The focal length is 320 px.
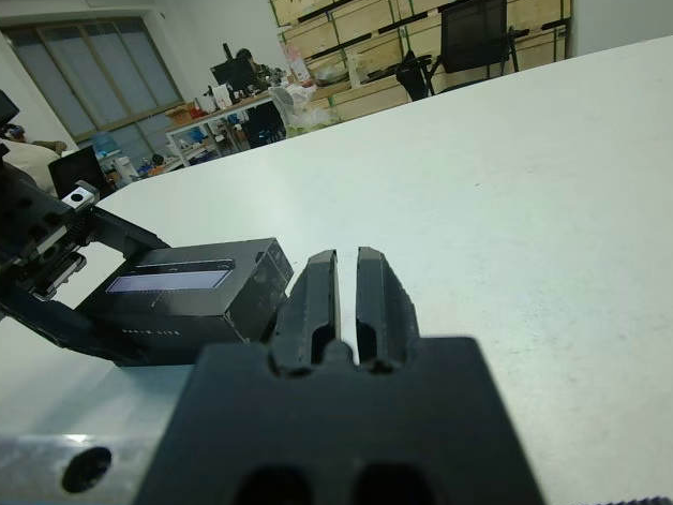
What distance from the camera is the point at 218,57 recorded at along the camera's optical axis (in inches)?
159.84

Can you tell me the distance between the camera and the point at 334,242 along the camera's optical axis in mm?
245

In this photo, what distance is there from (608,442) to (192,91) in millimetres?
5405

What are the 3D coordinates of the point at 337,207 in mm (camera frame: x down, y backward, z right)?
(-42, -303, 1)

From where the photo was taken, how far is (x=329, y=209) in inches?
11.91

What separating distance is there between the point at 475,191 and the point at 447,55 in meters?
2.362

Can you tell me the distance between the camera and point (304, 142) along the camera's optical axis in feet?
1.987

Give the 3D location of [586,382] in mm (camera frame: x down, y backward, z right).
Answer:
(45, -104, 86)

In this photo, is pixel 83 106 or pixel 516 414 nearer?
pixel 516 414

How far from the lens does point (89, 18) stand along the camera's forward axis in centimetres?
378.4

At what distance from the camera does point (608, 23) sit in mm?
1810

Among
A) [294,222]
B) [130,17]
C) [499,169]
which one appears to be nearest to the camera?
[499,169]

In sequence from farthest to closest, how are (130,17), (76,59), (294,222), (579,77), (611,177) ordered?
(130,17)
(76,59)
(579,77)
(294,222)
(611,177)

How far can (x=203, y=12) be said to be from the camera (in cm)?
384.6

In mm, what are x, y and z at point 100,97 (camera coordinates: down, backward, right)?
(-1810, -3851, -2754)

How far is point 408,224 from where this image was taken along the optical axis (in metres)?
0.233

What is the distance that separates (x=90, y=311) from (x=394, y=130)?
1.392 ft

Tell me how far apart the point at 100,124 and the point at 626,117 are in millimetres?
4827

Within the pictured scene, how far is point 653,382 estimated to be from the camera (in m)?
0.096

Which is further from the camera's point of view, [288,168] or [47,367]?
[288,168]

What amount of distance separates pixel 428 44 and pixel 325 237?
2673 mm

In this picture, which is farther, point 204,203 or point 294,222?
point 204,203

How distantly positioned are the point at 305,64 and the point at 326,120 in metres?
0.576
